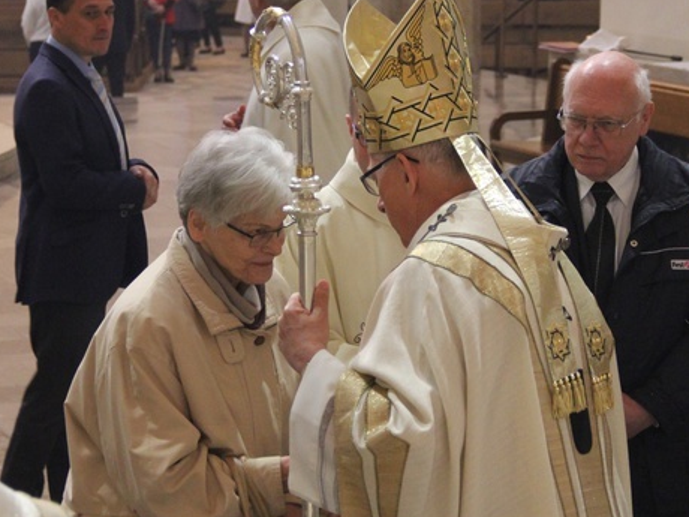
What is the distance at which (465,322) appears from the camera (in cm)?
240

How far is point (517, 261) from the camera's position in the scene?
2.48 m

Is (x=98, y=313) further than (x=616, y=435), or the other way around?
(x=98, y=313)

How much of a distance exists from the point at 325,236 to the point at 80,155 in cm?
115

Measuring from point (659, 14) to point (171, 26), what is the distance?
9.40 m

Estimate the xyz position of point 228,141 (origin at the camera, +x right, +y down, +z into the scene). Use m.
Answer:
(-0.21, -0.21, 2.78)

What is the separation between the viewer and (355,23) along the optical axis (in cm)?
276

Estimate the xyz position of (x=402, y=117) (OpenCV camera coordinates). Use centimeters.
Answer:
(10, -23, 255)

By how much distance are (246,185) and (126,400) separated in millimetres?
436

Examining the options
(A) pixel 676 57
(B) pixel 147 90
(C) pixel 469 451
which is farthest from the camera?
(B) pixel 147 90

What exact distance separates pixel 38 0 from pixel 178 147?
8.20 feet

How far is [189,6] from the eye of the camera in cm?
1730

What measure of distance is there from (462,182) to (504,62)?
1407cm

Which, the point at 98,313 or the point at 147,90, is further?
the point at 147,90

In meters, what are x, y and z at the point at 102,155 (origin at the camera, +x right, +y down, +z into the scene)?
(-0.67, -0.29, 4.26)

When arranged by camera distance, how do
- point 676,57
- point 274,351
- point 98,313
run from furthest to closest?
point 676,57 > point 98,313 > point 274,351

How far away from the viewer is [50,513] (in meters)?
1.62

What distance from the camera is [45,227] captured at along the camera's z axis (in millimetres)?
4203

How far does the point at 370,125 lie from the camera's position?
2596 mm

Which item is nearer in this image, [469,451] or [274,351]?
[469,451]

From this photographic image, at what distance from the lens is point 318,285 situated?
2.61 meters

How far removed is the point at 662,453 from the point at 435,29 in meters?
1.10

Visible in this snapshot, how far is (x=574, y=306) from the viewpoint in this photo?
102 inches
